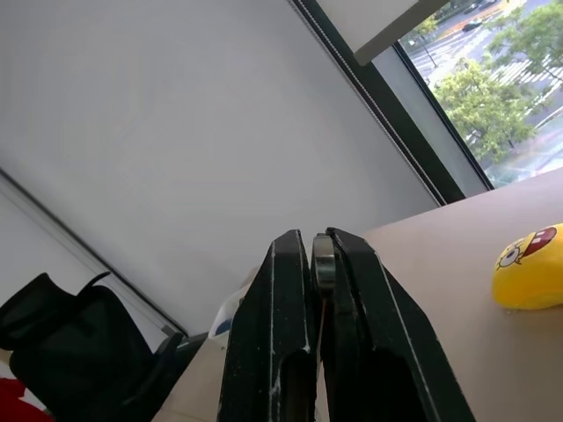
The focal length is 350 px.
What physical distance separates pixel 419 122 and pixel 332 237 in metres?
0.80

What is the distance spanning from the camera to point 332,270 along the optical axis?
74 mm

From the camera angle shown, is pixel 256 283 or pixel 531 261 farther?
pixel 531 261

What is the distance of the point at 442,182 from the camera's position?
0.82 meters

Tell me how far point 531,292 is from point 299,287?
326mm

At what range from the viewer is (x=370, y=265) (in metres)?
0.07

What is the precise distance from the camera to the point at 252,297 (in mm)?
72

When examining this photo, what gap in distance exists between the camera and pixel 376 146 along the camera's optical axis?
0.86 metres

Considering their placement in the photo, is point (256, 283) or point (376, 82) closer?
point (256, 283)

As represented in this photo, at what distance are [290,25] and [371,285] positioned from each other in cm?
84.9

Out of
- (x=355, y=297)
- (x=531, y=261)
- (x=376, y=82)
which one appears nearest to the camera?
(x=355, y=297)

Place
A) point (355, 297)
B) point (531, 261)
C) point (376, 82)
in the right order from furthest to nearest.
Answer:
point (376, 82), point (531, 261), point (355, 297)

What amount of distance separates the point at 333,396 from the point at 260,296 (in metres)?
0.02

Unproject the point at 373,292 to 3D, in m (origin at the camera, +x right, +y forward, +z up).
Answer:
(0.019, 0.068, -0.016)

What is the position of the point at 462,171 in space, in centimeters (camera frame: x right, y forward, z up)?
(46.6, 87.2, 10.0)

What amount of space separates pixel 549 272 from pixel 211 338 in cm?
48.8

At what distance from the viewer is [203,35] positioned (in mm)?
837

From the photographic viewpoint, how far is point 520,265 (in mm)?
304

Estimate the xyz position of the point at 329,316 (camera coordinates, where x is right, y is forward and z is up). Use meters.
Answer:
(0.010, 0.069, -0.021)

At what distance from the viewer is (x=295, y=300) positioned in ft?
0.22

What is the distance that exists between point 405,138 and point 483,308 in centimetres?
51.4

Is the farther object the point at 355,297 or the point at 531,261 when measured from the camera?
the point at 531,261

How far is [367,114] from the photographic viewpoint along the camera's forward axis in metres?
0.83
